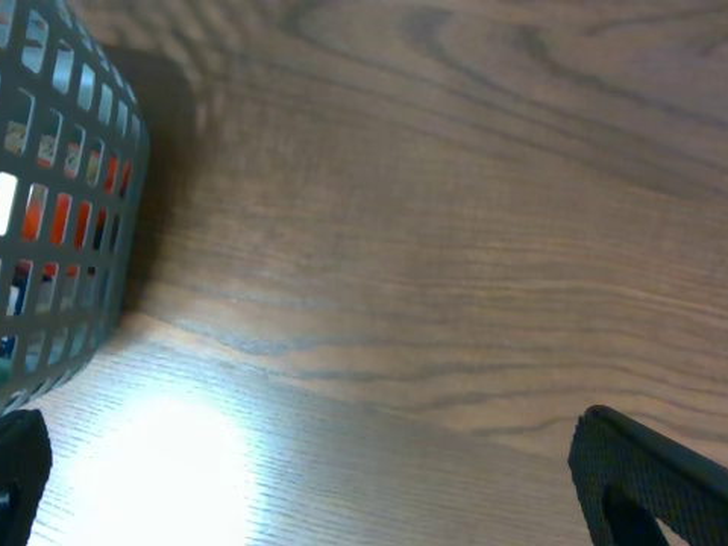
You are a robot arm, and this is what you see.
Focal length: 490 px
distant one of point (451, 65), point (35, 375): point (451, 65)
true distance point (143, 170) to point (59, 90) (cm): 13.0
Distance (point (266, 393), point (298, 153)) (cm): 17.6
point (298, 153) depth estimate (cm): 35.8
